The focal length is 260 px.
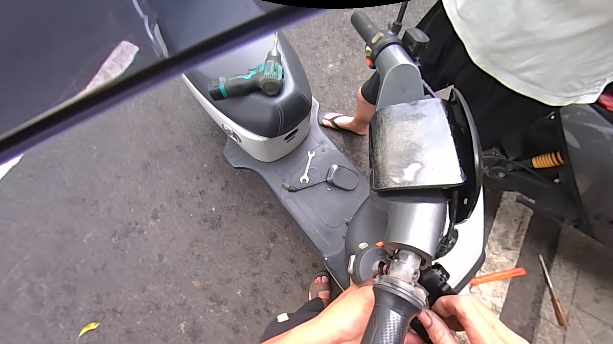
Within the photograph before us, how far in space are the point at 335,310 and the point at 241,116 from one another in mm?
610

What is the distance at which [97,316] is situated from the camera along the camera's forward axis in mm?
1154

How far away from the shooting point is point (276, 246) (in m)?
1.270

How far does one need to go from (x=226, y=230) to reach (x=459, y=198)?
113.1 centimetres

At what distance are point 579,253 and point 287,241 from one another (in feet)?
4.491

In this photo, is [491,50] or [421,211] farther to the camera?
[491,50]

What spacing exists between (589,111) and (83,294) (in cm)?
214.7

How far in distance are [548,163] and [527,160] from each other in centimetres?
6.5

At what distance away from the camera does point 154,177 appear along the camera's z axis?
4.431 feet

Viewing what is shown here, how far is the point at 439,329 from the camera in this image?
0.916 feet

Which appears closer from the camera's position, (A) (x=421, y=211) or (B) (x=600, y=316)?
(A) (x=421, y=211)

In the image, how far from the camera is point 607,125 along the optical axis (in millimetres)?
864

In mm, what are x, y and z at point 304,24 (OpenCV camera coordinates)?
(-13, -922, 1633)

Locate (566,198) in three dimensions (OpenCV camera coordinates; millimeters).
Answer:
(1014, 102, 1018)

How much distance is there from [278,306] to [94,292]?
2.741 ft

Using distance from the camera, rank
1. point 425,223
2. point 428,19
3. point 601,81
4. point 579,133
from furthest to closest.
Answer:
point 579,133, point 428,19, point 601,81, point 425,223

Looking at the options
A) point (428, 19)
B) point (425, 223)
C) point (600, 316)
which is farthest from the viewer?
point (600, 316)

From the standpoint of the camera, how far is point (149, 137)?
4.679 feet

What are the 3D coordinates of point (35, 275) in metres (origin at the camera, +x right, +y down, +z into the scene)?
(-1.211, 0.465, 1.167)

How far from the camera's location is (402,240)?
276 mm

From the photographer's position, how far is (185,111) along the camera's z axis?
1.517 meters

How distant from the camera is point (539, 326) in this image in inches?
45.55

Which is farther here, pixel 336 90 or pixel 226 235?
pixel 336 90
